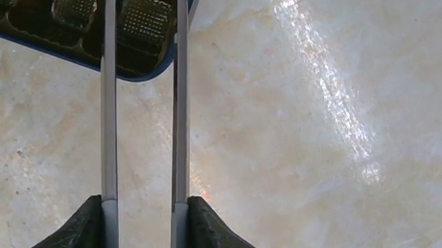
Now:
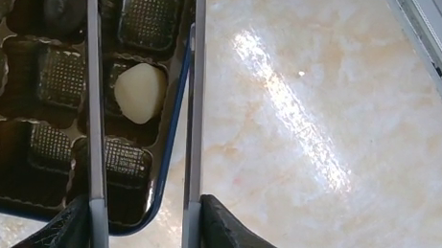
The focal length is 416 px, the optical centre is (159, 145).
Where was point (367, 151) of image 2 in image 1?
[409, 31]
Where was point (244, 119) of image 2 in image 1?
out of view
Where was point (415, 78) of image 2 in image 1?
out of view
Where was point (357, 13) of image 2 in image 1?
out of view
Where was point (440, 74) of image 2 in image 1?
out of view
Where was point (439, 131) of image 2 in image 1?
out of view
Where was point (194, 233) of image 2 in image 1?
on the gripper
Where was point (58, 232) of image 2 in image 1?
on the gripper
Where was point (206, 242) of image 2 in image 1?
on the gripper
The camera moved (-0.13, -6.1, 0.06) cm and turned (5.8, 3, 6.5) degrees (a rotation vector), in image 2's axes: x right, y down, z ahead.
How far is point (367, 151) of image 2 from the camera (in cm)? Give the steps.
In image 1: (409, 31)
Lens distortion: small
Without the rotation = (409, 31) rotated by (-5.8, -3, -6.5) degrees = (363, 53)
Disparity in y = 53 - 151 = -98 px
Pixels from centre = 53 - 145 = -92 px
Depth = (focal length × move down - pixels from centre × move ahead) / disparity = (416 × (-6.1) - (-92) × 0.06) / (-98) = (-2537.6 - (-5.52)) / (-98) = -2532.08 / (-98) = 25.8 cm
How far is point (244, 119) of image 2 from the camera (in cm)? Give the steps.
In image 1: out of view, so can't triangulate
Depth ≈ 25.3 cm
